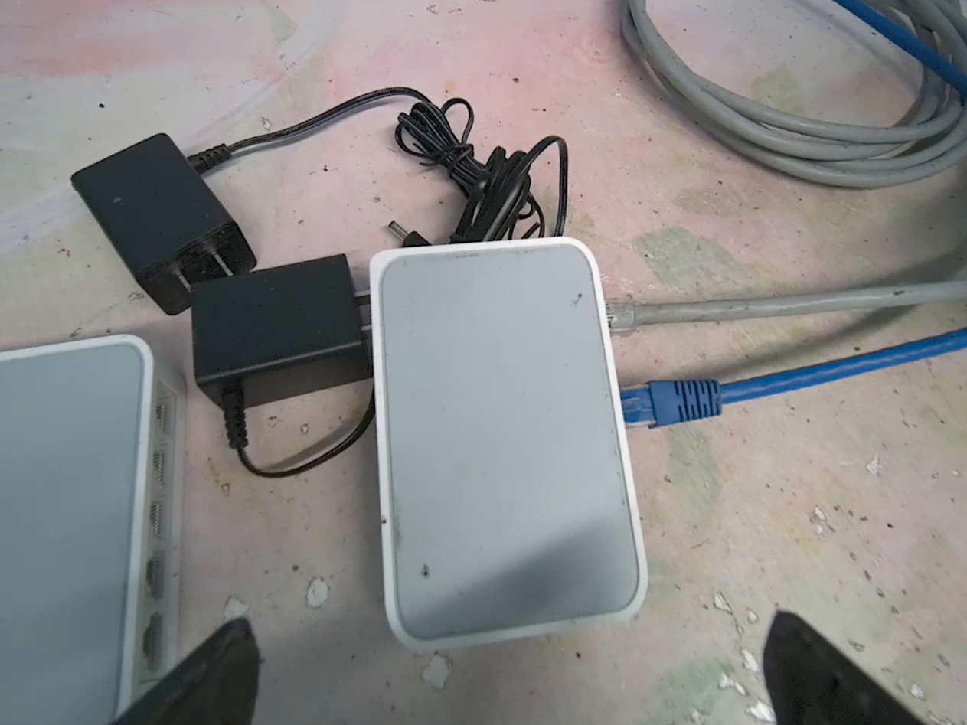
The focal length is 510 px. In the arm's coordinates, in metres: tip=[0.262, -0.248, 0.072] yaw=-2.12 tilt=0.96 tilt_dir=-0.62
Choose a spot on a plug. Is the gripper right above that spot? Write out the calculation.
Plug: pixel (177, 238)
Spot straight below the gripper: (484, 639)
Error right in the picture ≈ -0.104 m
Error up in the picture ≈ 0.109 m
Picture right, in the arm's axes = (cos(yaw), sin(yaw)) = (cos(-2.12), sin(-2.12)) = (-0.522, -0.853)
Picture up, in the arm's axes = (-sin(yaw), cos(yaw)) = (0.853, -0.522)
Move = error right · picture right + error up · picture up = -0.104 · (-0.522, -0.853) + 0.109 · (0.853, -0.522) = (0.147, 0.032) m
Target = tip + move = (0.262, -0.248) + (0.147, 0.032) = (0.409, -0.216) m
Length of the move = √(0.147² + 0.032²) = 0.150 m
Lined up (within 0.02 m)? 0.150 ≥ 0.02, so no
